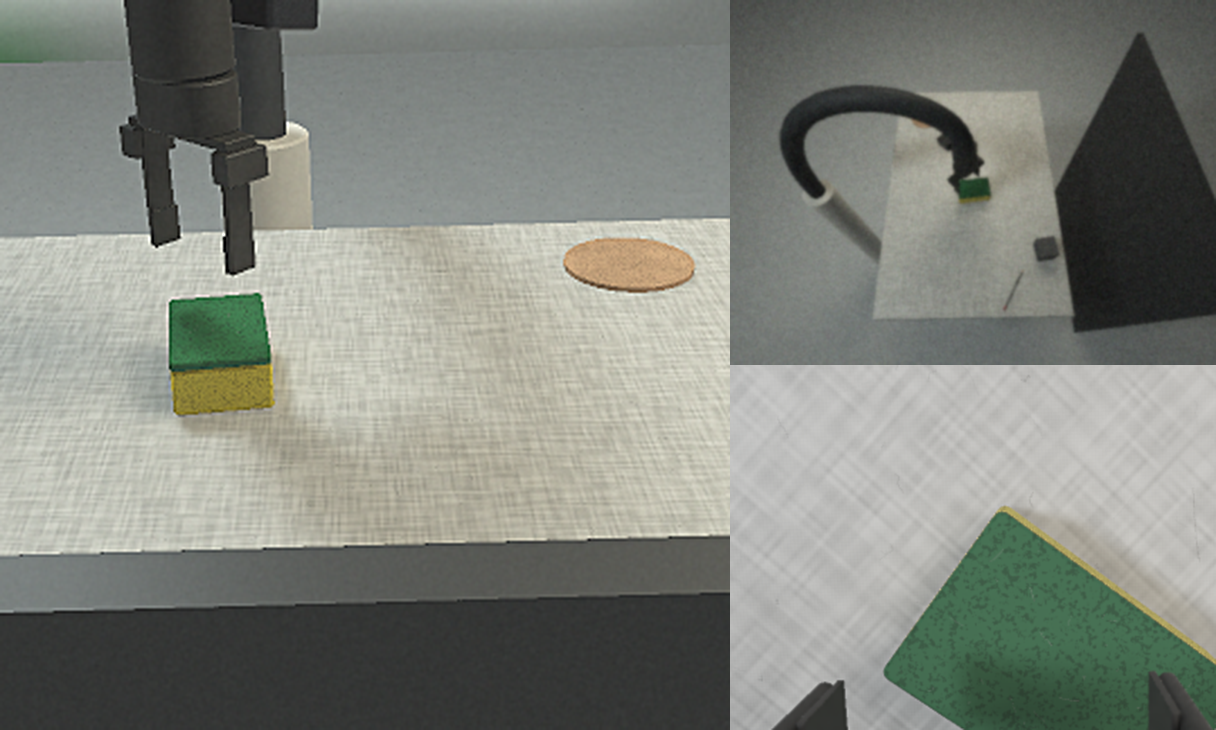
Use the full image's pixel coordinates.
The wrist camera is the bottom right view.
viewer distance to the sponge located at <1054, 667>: 0.180 meters
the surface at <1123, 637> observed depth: 0.177 meters
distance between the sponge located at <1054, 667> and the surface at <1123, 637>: 0.023 meters
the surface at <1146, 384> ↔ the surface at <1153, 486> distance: 0.036 meters
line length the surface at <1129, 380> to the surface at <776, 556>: 0.139 meters
